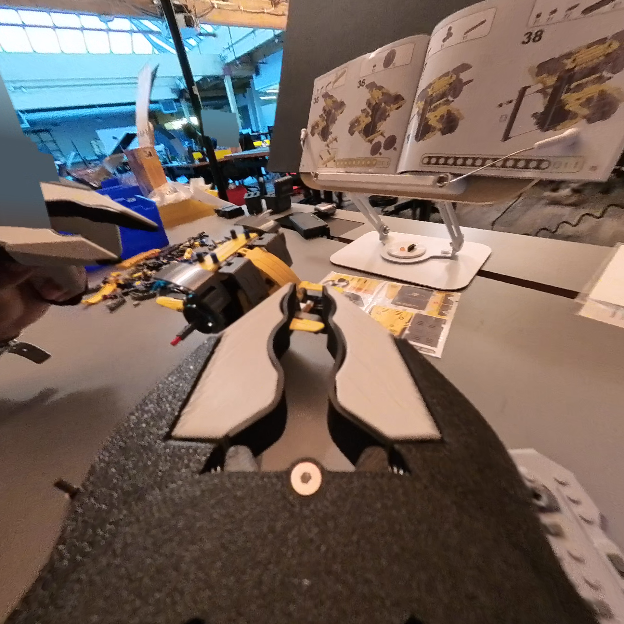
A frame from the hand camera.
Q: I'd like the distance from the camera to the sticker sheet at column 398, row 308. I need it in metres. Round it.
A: Roughly 0.33 metres from the viewpoint.
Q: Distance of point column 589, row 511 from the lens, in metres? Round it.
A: Approximately 0.13 metres.
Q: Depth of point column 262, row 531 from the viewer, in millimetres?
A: The camera is 45 millimetres from point column 262, row 531.
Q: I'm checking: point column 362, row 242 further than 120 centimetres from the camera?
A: No.
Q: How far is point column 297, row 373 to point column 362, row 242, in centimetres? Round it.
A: Estimated: 33 centimetres.
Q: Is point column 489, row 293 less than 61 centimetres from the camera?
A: Yes.
